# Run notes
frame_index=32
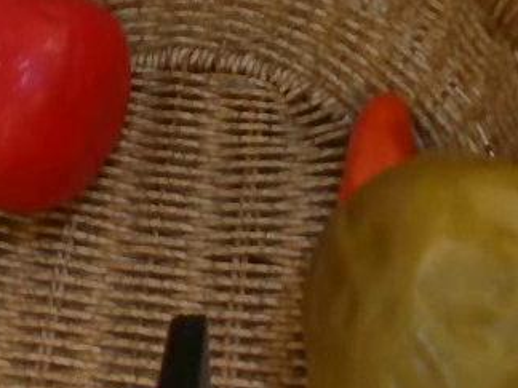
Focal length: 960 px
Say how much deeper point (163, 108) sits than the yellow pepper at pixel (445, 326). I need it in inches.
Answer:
Point (163, 108) is farther by 4.9in.
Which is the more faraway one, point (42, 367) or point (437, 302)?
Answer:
Point (42, 367) is further.
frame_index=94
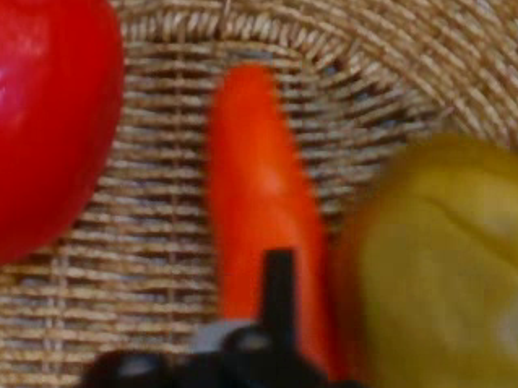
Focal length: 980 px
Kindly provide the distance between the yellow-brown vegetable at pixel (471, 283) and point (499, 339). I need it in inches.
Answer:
Estimated: 0.5in.
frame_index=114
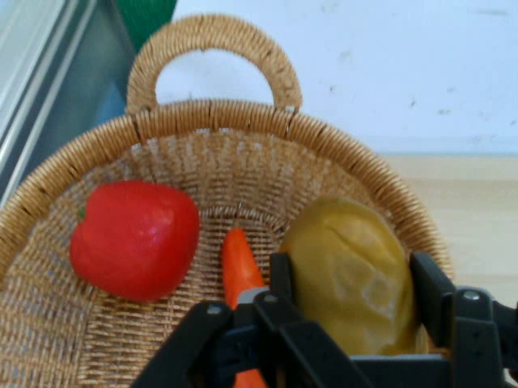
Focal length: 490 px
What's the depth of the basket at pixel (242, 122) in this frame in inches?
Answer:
Looks like 12.5in.
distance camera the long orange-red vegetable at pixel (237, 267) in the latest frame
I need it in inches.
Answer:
The depth is 12.0in.
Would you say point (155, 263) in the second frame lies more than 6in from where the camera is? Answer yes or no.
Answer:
yes
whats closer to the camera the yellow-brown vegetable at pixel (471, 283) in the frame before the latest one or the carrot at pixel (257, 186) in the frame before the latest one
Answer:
That would be the yellow-brown vegetable.
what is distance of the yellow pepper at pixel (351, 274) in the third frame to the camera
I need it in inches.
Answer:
Somewhere near 6.6in.
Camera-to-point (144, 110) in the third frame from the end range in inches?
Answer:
13.4in.
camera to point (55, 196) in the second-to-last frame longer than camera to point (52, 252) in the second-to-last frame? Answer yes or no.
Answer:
no
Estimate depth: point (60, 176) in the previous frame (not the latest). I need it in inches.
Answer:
Somewhere near 8.6in.
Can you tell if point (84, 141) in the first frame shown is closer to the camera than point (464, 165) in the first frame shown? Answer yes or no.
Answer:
no
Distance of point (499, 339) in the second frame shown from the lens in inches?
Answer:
It's roughly 6.9in from the lens.
